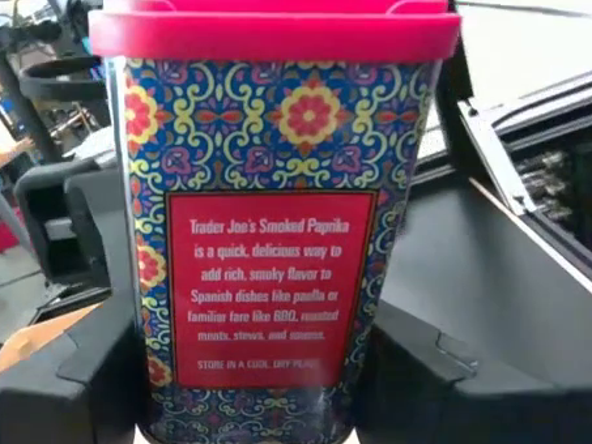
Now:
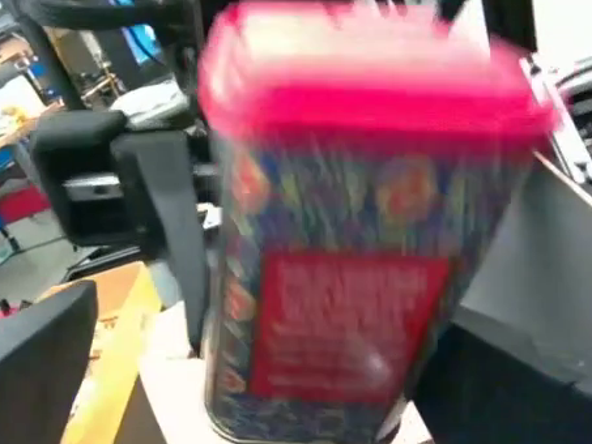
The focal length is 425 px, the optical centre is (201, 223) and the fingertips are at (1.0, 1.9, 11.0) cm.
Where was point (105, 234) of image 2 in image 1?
[78, 272]
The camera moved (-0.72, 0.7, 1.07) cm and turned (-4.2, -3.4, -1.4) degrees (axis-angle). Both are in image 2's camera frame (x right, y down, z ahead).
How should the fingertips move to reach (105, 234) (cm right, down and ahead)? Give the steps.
In image 1: (78, 272)
Lens distortion: small
Without the rotation = (78, 272) rotated by (4.2, 3.4, 1.4) degrees = (105, 237)
Disparity in y = 237 - 234 = 3 px, too small to triangulate
Estimated depth: about 19.3 cm
Right of the camera = (x - centre x) * depth / focal length = (105 - 201) * 19.3 / 425 = -4.4 cm
Down from the camera = (y - centre y) * depth / focal length = (234 - 223) * 19.3 / 425 = 0.5 cm
From the fingertips = (right, down, depth) - fingertips = (-4.4, 0.5, 19.3) - (1.0, 1.9, 11.0) = (-5.4, -1.4, 8.3) cm
Is that point where the fingertips would close? no
